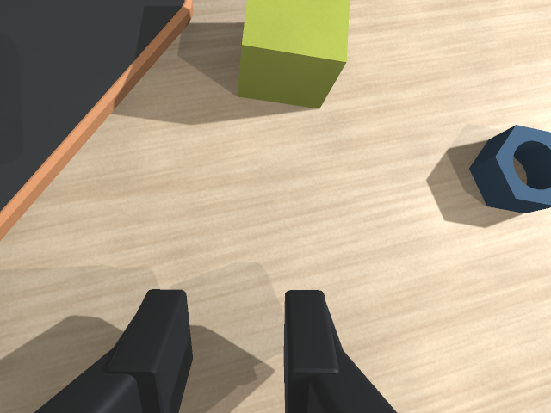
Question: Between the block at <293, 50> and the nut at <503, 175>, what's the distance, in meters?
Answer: That's roughly 0.079 metres.

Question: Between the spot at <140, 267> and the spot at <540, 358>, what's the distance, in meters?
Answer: That's roughly 0.133 metres.

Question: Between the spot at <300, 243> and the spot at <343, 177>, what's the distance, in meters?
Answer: That's roughly 0.027 metres.

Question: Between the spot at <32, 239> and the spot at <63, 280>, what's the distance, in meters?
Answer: That's roughly 0.015 metres.

